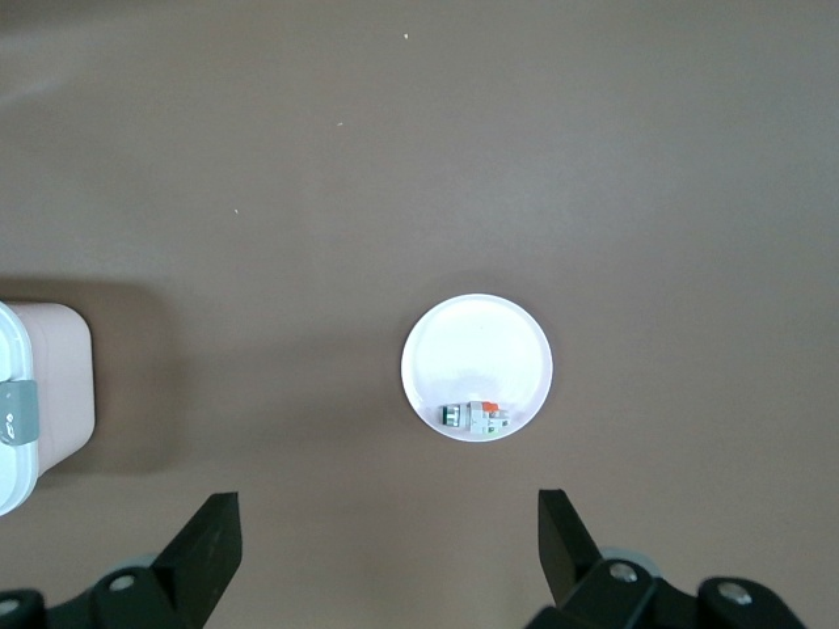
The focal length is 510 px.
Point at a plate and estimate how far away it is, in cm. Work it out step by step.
Position in the image: (476, 347)
Opposite edges: (401, 367), (552, 367)
Size in the image = 552 - 401 = 151 px
Real size ≈ 18.6 cm
Distance from the camera = focal length * real size / size in the image = 510 * 18.6 / 151 = 62.8 cm
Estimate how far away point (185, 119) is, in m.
0.623
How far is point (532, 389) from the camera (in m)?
0.634
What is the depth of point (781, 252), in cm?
61.0
